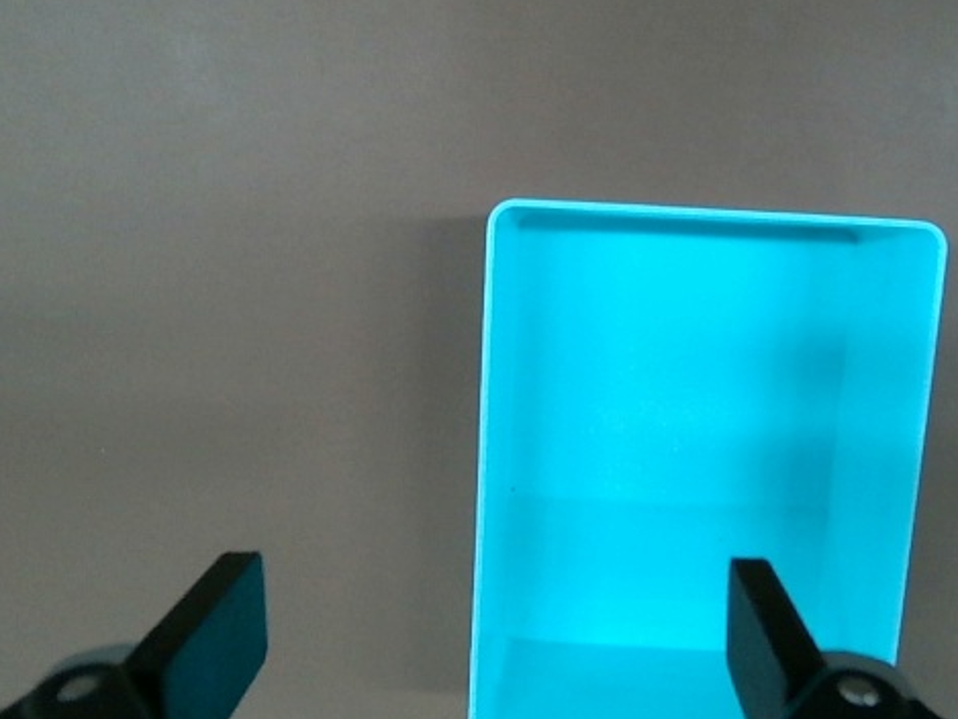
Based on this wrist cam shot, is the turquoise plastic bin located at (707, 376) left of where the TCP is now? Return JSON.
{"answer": false}
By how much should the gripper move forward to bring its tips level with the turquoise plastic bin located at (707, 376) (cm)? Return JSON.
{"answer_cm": 35.4}
